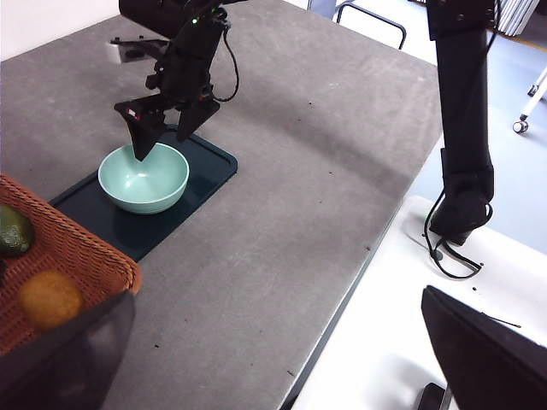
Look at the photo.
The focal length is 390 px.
axial distance tip to the basket at (x=81, y=257):
31.7 cm
fingertips to the yellow-brown fruit at (x=50, y=297):
39.3 cm
the basket at (x=81, y=257) left/right of gripper:
left
